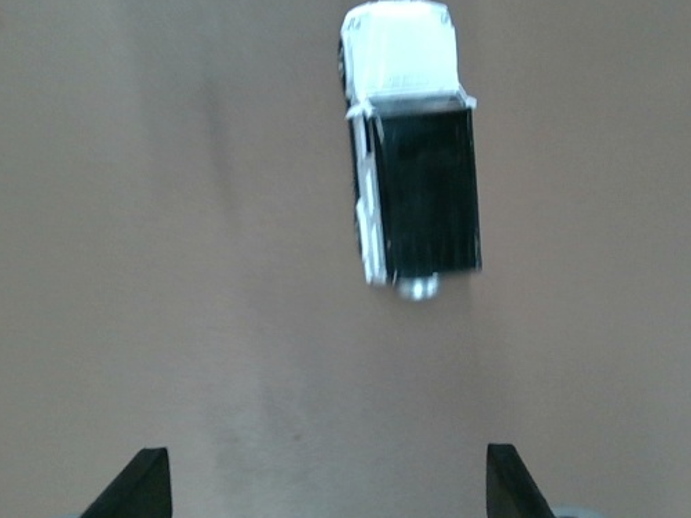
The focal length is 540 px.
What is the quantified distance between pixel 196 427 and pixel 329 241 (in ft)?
0.383

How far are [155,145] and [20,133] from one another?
5.8cm

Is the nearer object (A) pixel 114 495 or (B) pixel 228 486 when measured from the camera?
(A) pixel 114 495

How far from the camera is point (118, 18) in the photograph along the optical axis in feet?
0.781

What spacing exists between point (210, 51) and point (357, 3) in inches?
2.82

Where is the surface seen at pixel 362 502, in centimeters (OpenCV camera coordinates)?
(1.0, 13.4, 29.4)

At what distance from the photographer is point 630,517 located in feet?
1.044

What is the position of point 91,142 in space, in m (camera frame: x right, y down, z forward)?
(-0.115, -0.053, 0.246)

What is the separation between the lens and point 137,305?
261 mm

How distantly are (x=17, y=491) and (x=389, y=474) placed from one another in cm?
18.8

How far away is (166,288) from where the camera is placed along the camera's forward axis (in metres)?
0.261

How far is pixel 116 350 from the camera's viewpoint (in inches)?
10.38

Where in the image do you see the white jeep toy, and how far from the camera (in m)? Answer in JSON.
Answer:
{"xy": [412, 145], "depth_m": 0.213}

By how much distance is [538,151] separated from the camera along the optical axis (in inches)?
10.71

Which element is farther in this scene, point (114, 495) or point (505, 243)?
point (505, 243)

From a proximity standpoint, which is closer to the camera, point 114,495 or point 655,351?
point 114,495

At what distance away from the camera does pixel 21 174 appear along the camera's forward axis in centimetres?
24.5

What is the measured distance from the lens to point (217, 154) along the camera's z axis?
25.3 centimetres
